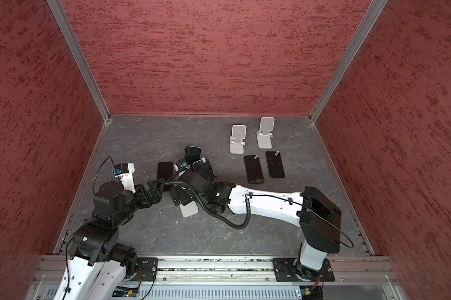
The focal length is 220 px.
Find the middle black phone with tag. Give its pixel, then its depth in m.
(255, 172), 1.003 m
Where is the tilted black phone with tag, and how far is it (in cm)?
(202, 167), 86.9 cm
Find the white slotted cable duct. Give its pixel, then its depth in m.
(145, 293), 0.714 m
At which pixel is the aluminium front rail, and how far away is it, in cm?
(171, 270), 76.6 cm
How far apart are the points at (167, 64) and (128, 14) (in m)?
0.250
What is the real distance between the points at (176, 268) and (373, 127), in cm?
91.2
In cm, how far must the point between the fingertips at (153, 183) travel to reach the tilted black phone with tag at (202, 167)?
22.3
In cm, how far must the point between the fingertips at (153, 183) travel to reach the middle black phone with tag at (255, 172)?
49.6
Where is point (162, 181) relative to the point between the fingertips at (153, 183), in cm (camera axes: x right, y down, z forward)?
3.7, -1.5, -3.4
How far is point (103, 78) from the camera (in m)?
1.078
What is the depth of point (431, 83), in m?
0.635
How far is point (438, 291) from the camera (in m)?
0.615
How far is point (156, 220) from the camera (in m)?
0.867
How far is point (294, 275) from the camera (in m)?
0.742
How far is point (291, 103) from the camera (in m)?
1.194
